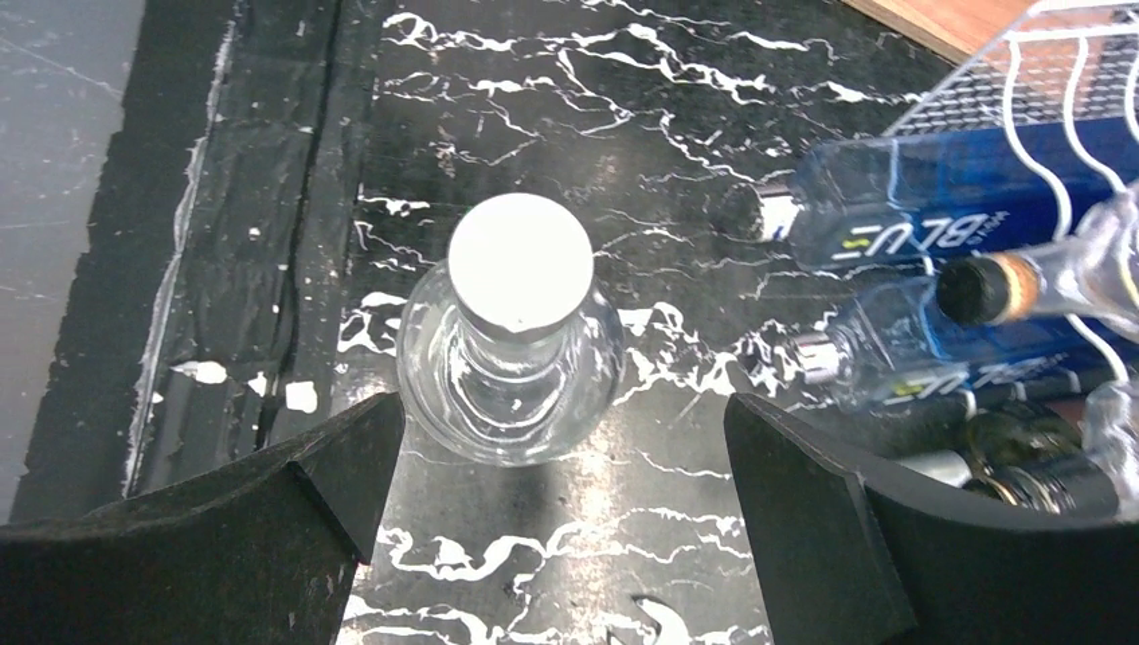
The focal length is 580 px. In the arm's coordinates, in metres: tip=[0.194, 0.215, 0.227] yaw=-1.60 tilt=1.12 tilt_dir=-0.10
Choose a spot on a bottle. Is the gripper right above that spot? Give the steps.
Bottle: at (512, 335)
Going straight down, the gripper lands at: (517, 443)
Gap right in the image ≈ -0.013 m
Gap up in the image ≈ 0.013 m
Image right, in the arm's axes = (cos(yaw), sin(yaw)) = (cos(-1.60), sin(-1.60)) = (-0.029, -1.000)
Image up, in the arm's axes = (-sin(yaw), cos(yaw)) = (1.000, -0.029)
Move = gap right × image right + gap up × image up = -0.013 × (-0.029, -1.000) + 0.013 × (1.000, -0.029) = (0.013, 0.013) m
Goal = tip + move = (0.194, 0.215) + (0.013, 0.013) = (0.207, 0.228) m
Distance to move = √(0.013² + 0.013²) = 0.018 m
Lined up (within 0.02 m)? 0.018 < 0.02, so yes
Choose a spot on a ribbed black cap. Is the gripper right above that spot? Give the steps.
Ribbed black cap: at (974, 292)
Going straight down, the gripper lands at: (517, 443)
Gap right in the image ≈ 0.177 m
Gap up in the image ≈ 0.051 m
Image right, in the arm's axes = (cos(yaw), sin(yaw)) = (cos(-1.60), sin(-1.60)) = (-0.029, -1.000)
Image up, in the arm's axes = (-sin(yaw), cos(yaw)) = (1.000, -0.029)
Move = gap right × image right + gap up × image up = 0.177 × (-0.029, -1.000) + 0.051 × (1.000, -0.029) = (0.046, -0.178) m
Goal = tip + move = (0.194, 0.215) + (0.046, -0.178) = (0.240, 0.037) m
Distance to move = √(0.046² + (-0.178)²) = 0.184 m
Lined up (within 0.02 m)? 0.184 ≥ 0.02, so no
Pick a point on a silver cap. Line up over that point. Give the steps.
Silver cap: at (813, 346)
Going straight down, the gripper lands at: (517, 443)
Gap right in the image ≈ 0.164 m
Gap up in the image ≈ 0.051 m
Image right, in the arm's axes = (cos(yaw), sin(yaw)) = (cos(-1.60), sin(-1.60)) = (-0.029, -1.000)
Image up, in the arm's axes = (-sin(yaw), cos(yaw)) = (1.000, -0.029)
Move = gap right × image right + gap up × image up = 0.164 × (-0.029, -1.000) + 0.051 × (1.000, -0.029) = (0.046, -0.165) m
Goal = tip + move = (0.194, 0.215) + (0.046, -0.165) = (0.240, 0.050) m
Distance to move = √(0.046² + (-0.165)²) = 0.171 m
Lined up before the move (within 0.02 m)? 0.171 ≥ 0.02, so no
